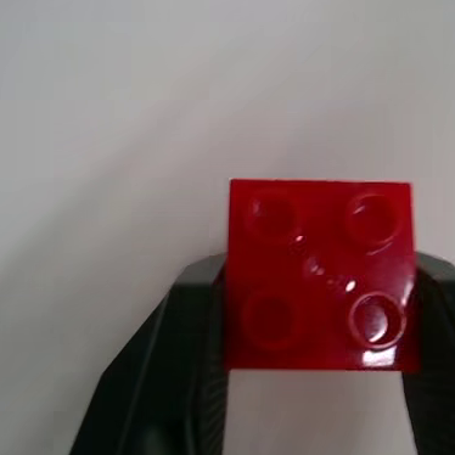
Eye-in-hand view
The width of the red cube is 3.2 cm.
